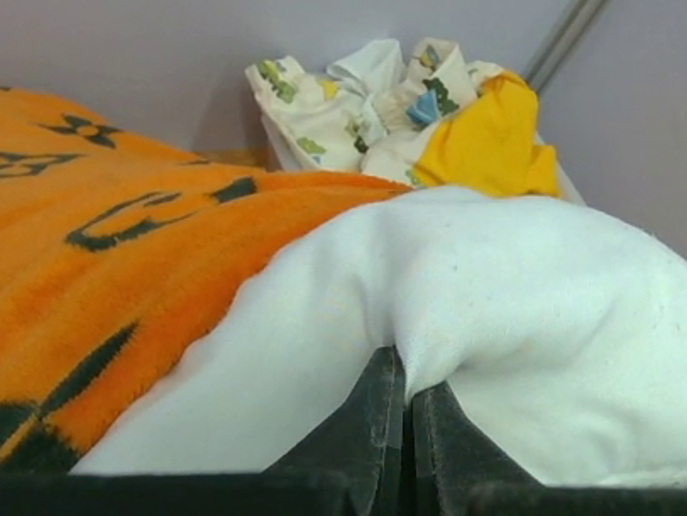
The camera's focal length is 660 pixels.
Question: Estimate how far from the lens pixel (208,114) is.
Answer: around 693 millimeters

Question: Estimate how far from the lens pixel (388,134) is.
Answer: around 657 millimeters

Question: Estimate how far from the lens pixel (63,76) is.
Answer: around 583 millimeters

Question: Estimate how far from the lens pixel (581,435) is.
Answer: around 165 millimeters

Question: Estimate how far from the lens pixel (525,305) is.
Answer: around 145 millimeters

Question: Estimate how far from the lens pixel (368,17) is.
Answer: around 680 millimeters

